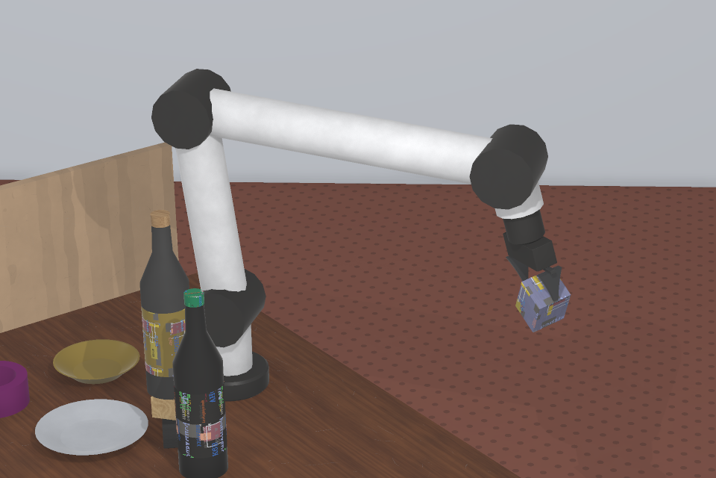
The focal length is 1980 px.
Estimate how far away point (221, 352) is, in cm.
324.5
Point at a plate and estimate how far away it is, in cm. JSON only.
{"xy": [96, 361], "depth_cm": 338.4}
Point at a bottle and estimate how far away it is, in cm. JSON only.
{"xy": [162, 308], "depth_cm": 303.5}
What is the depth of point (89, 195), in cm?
363.0
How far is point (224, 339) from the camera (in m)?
3.21
